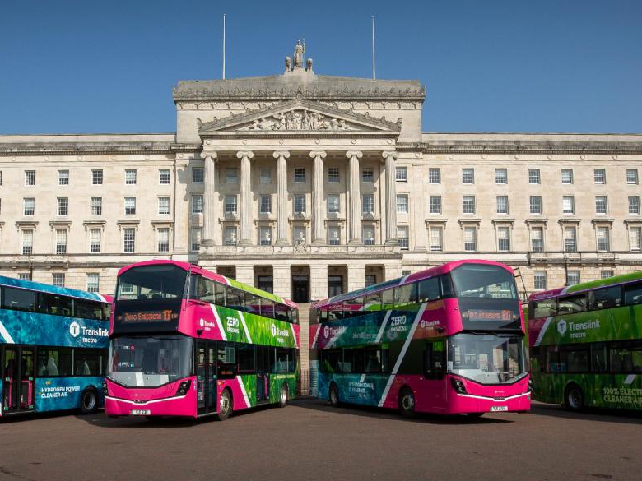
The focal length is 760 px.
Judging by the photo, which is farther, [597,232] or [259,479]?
[597,232]

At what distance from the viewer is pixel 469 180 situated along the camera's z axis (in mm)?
66919

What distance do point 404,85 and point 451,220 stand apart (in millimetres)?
13221

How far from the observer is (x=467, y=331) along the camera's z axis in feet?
71.0

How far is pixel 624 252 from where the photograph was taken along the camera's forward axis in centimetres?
6622

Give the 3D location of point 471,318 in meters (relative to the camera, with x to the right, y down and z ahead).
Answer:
(4.31, 2.24, 21.70)

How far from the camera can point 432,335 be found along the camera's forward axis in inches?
893

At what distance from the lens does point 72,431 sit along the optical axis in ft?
69.6

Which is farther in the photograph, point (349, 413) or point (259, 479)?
point (349, 413)

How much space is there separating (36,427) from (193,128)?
157 feet

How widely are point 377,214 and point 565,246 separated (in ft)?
56.0

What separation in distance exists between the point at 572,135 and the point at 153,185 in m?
37.7

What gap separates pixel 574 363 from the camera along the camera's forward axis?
86.8ft

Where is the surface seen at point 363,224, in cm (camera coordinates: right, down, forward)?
(364, -134, 6500)

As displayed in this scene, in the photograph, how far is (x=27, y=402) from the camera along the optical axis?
2439 cm

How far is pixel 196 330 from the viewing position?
2188 centimetres

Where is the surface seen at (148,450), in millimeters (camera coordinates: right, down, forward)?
(-3647, 4443, 16185)

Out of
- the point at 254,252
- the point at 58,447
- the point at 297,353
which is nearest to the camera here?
the point at 58,447

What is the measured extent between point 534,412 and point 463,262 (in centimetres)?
777

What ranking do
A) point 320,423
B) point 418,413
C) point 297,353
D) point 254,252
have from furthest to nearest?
1. point 254,252
2. point 297,353
3. point 418,413
4. point 320,423

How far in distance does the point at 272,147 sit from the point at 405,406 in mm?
41312

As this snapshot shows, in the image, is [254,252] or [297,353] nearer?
[297,353]

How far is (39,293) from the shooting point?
2496 cm
